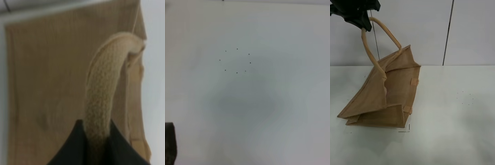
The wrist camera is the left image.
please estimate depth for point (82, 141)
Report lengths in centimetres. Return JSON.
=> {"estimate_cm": 9}
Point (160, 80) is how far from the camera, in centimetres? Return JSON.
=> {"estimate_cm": 41}
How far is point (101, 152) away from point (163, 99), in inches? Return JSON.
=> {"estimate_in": 14}
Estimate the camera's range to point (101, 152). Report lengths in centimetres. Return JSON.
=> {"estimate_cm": 10}
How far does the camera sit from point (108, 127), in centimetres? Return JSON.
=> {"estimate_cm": 10}
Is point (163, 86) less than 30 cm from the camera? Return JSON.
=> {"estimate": false}
